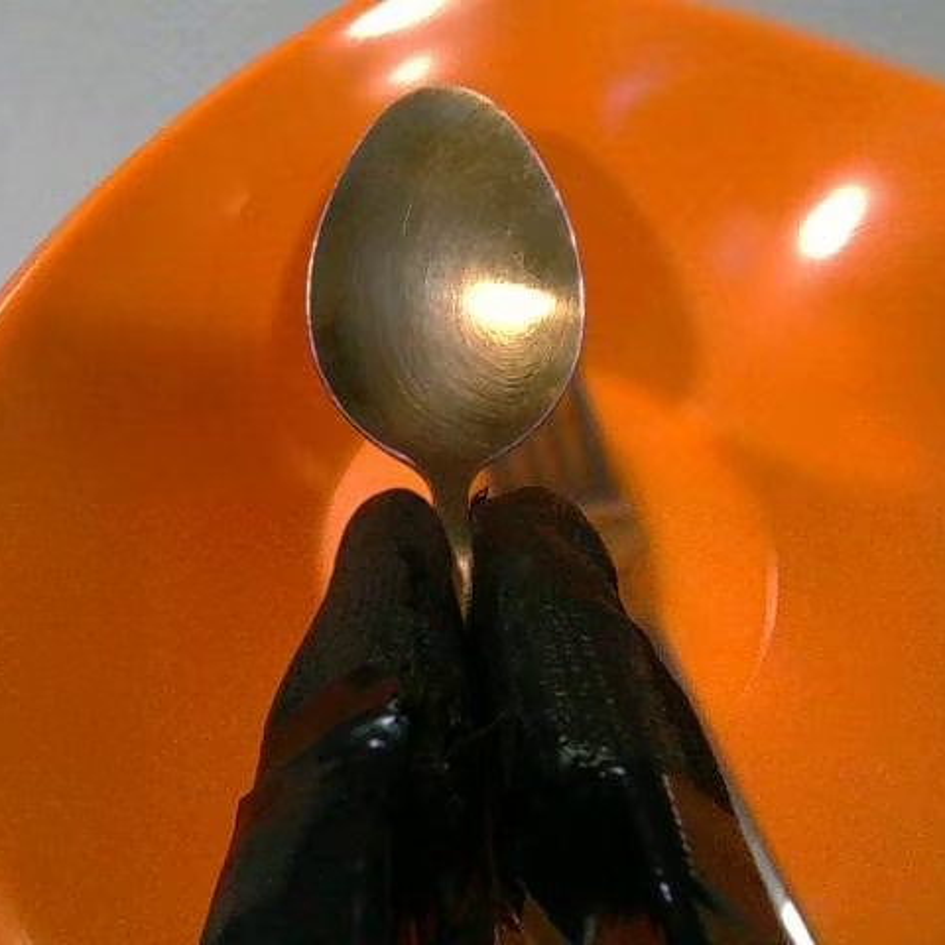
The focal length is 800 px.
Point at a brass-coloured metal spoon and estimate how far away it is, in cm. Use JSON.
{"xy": [445, 296], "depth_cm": 11.9}
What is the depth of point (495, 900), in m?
0.064
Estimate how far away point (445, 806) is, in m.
0.062
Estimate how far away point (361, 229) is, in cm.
11.8
